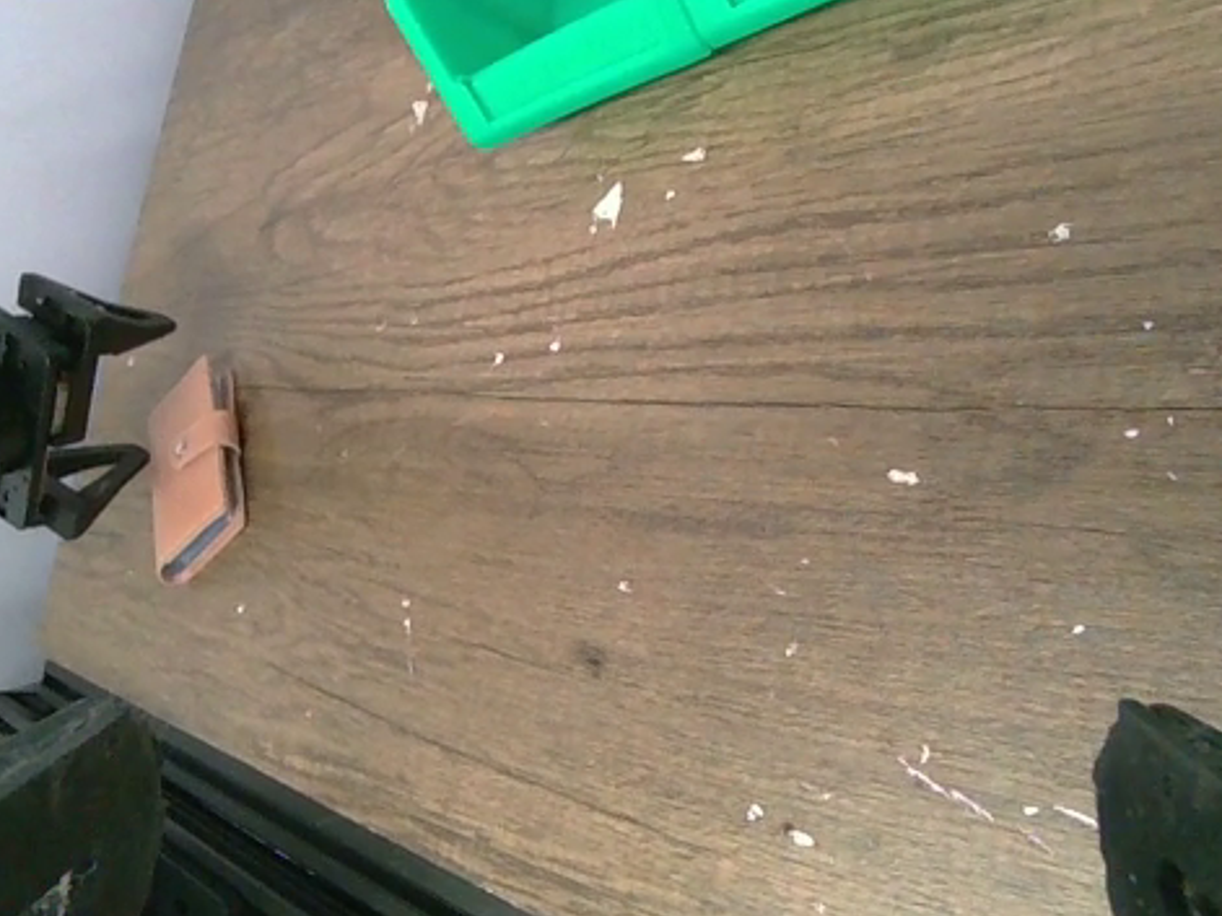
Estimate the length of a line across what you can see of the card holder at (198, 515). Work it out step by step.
True size: about 11.6 cm
Opposite edges: (192, 367), (201, 569)
Size in pixels = sqrt((201 - 192)^2 + (569 - 367)^2) = 202 px
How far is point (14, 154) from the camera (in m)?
0.744
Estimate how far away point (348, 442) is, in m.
0.483
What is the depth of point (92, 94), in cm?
78.2
